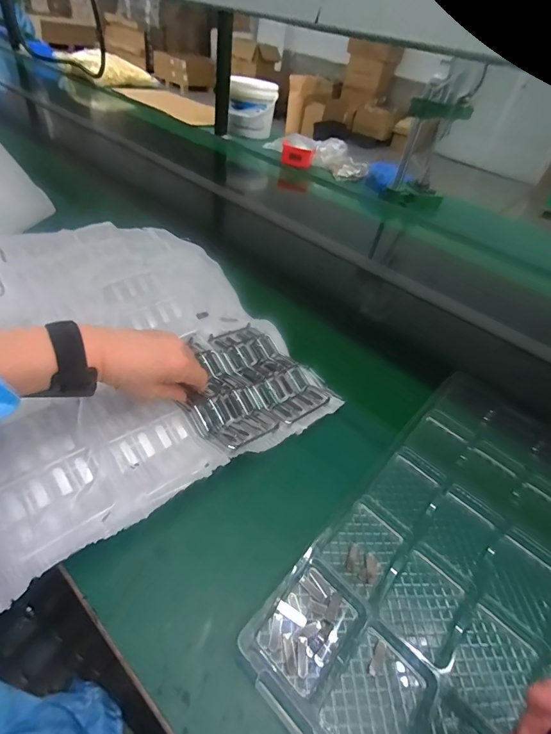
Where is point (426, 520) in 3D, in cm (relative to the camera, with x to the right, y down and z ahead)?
(17.7, 18.0, 42.4)

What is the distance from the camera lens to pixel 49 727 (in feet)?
0.81

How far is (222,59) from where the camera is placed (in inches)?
59.21

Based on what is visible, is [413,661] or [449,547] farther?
[449,547]

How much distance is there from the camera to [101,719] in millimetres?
373

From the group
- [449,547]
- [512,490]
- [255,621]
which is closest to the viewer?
[255,621]

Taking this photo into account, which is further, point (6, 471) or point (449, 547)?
point (449, 547)

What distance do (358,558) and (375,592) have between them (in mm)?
33

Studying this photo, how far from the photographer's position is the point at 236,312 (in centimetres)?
60.0

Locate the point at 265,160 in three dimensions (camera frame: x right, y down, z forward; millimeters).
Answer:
(-47, -987, 1729)

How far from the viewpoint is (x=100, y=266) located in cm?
61.0

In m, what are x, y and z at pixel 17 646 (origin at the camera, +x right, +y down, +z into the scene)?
(-0.460, 0.499, 0.646)

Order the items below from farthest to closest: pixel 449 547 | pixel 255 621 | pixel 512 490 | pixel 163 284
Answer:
pixel 163 284
pixel 512 490
pixel 449 547
pixel 255 621

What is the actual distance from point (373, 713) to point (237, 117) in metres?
2.05

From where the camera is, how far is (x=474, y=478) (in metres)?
0.47

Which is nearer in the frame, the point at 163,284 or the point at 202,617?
the point at 202,617

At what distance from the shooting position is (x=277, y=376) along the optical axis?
503mm

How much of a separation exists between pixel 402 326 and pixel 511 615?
4.426 feet

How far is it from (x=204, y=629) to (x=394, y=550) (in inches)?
8.18

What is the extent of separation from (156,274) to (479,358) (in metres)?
1.47

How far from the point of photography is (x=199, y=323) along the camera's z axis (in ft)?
1.77

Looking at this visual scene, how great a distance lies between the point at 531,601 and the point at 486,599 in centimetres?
4.9

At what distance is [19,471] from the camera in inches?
13.45
